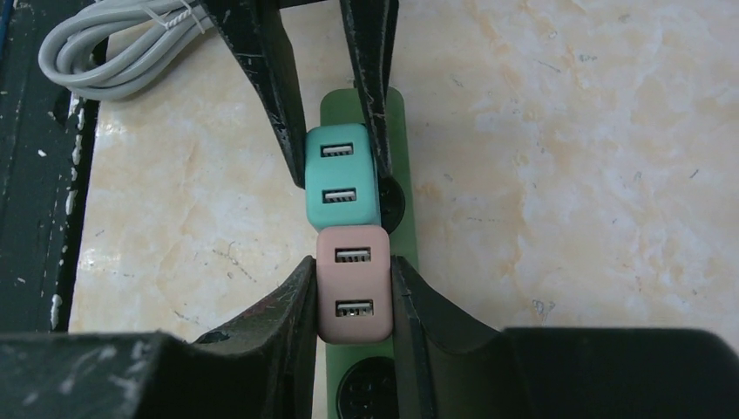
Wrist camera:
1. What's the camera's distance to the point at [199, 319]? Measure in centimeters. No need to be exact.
21
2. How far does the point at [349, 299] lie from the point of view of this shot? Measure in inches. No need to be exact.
5
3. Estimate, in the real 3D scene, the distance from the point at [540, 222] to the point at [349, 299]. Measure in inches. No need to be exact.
5
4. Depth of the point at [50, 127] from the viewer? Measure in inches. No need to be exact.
9
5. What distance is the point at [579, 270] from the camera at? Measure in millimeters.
206
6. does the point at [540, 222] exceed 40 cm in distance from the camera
no
